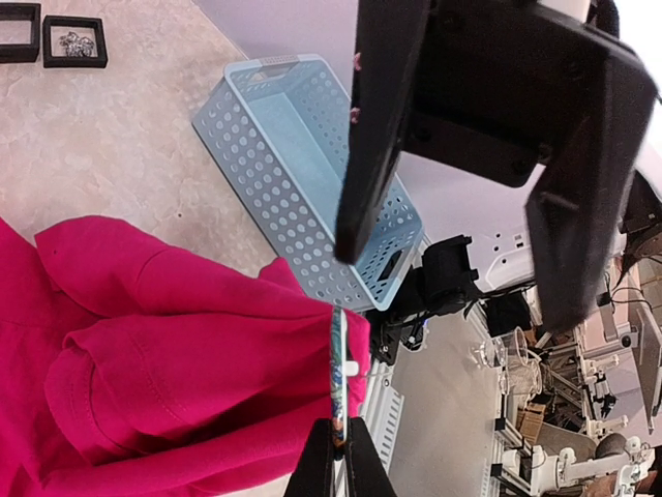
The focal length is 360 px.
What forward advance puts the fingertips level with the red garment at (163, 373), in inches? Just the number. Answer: 0.9
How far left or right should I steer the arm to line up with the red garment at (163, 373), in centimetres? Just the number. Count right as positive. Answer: -6.0
